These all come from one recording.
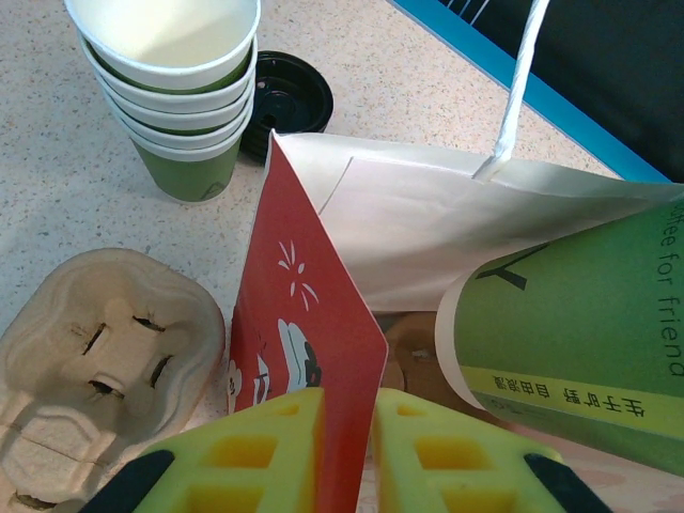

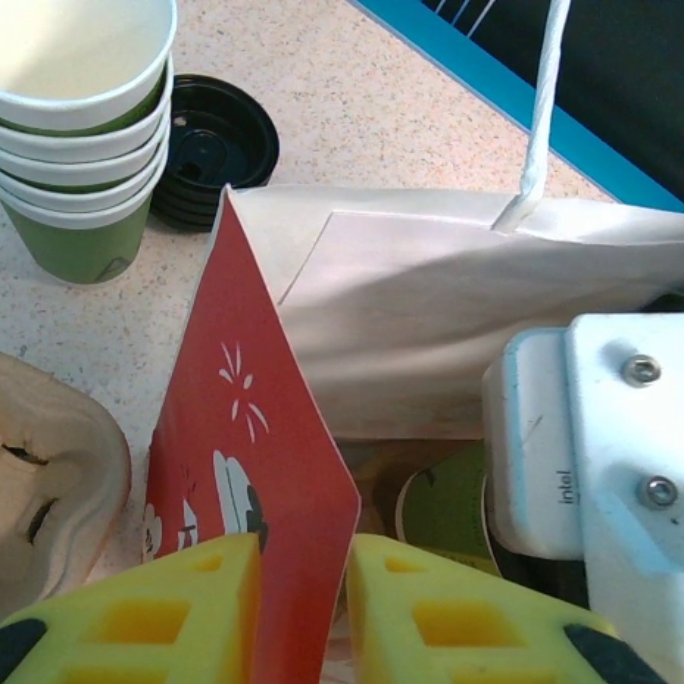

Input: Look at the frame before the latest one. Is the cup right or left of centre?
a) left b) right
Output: a)
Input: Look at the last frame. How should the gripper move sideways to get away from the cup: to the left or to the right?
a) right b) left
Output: a)
